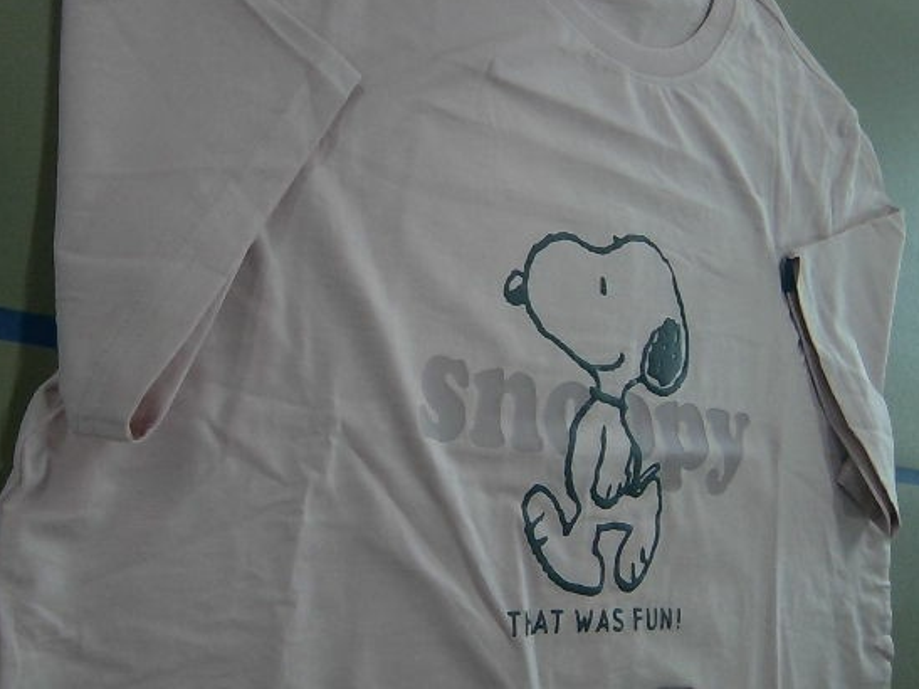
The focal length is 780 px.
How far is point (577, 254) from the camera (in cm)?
37.4
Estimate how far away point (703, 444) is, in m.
0.402
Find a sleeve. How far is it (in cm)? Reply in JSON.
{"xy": [199, 93], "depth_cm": 28.7}
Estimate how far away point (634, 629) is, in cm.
36.3
